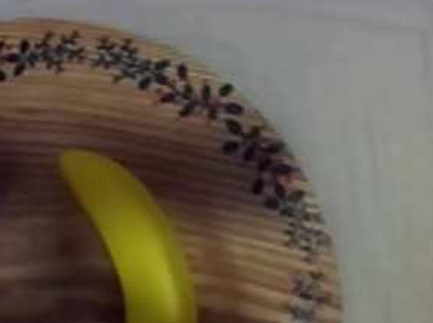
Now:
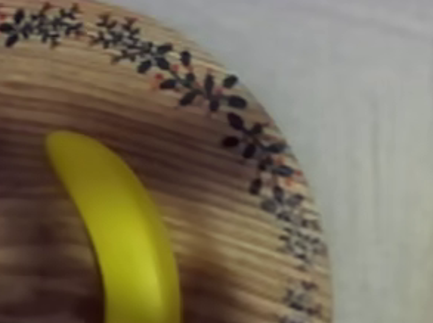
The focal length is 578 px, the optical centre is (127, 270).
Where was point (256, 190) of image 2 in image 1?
[259, 190]
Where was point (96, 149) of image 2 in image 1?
[106, 164]
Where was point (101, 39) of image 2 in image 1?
[102, 61]
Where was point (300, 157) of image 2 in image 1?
[298, 154]
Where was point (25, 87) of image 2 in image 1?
[36, 112]
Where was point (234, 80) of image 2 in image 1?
[229, 88]
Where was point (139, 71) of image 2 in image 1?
[140, 88]
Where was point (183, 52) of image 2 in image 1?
[180, 66]
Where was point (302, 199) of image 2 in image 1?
[303, 195]
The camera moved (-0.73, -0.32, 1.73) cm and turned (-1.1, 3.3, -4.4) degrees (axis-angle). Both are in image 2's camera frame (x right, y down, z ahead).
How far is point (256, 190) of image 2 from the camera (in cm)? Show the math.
Same point in image 1: (259, 190)
Lens distortion: small
Without the rotation = (259, 190) rotated by (1.1, -3.3, 4.4) degrees = (231, 189)
Disparity in x = 231 − 256 = -25 px
Pixels from centre = 231 − 127 = 104 px
Depth = (focal length × move right − pixels from centre × move ahead) / disparity = (578 × (-0.73) − 104 × 1.73) / (-25) = (-421.94 − 179.92) / (-25) = -601.86 / (-25) = 24.1 cm
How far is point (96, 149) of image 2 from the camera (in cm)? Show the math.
Same point in image 1: (106, 164)
Lens distortion: small
Without the rotation = (106, 164) rotated by (1.1, -3.3, 4.4) degrees = (81, 150)
Disparity in x = 81 − 96 = -15 px
Pixels from centre = 81 − 127 = -46 px
Depth = (focal length × move right − pixels from centre × move ahead) / disparity = (578 × (-0.73) − (-46) × 1.73) / (-15) = (-421.94 − (-79.58)) / (-15) = -342.36 / (-15) = 22.8 cm
